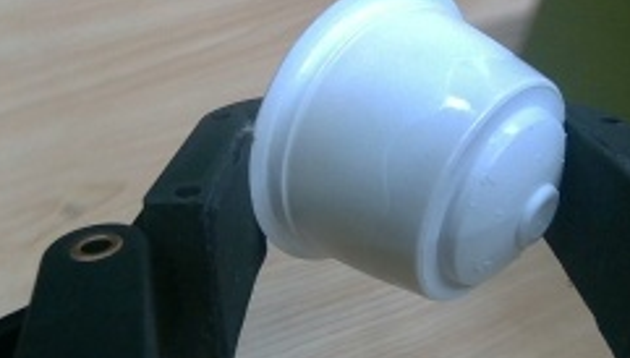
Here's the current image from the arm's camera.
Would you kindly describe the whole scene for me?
A glossy white, cup-shaped capsule with a wide rim is held at a tilt between two black gripper fingers. Behind it is a light wood-grain surface, with a dark green area in the upper right corner.

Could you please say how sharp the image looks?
Slightly soft and low in resolution.

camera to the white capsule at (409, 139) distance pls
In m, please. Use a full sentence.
From where the picture was taken, the white capsule at (409, 139) is about 0.079 m away.

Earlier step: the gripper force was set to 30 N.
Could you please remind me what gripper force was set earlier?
The gripper force was set to 30 N.

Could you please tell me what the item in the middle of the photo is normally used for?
It looks like a drink capsule, which is normally used to brew a single serving of coffee or a similar drink in a machine.

